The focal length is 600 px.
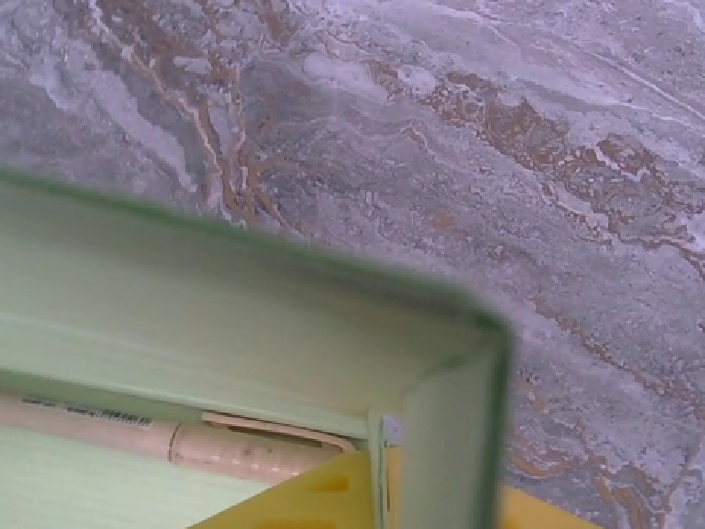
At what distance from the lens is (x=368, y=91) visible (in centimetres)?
24.6

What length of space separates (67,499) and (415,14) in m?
0.230

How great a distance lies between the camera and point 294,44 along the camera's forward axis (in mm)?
253

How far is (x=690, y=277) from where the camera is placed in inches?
8.73

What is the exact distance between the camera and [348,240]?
0.739ft

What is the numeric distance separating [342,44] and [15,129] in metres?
0.136

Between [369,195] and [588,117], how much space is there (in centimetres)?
9.9

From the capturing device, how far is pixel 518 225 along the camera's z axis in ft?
0.748

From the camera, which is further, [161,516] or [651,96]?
[651,96]

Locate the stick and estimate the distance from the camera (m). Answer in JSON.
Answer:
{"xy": [117, 427], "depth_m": 0.195}

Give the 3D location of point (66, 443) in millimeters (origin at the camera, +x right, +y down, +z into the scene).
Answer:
(-94, 58, 197)

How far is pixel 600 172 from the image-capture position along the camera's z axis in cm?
23.6

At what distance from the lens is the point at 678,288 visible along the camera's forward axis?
22.0 cm

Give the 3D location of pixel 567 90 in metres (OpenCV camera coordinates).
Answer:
(0.092, -0.074, 0.248)

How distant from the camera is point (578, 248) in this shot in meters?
0.225

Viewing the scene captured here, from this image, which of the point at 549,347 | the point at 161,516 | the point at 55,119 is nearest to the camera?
the point at 161,516

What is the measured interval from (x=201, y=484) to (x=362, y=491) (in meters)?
0.132

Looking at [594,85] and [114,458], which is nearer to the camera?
[114,458]

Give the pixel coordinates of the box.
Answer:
(117,303)
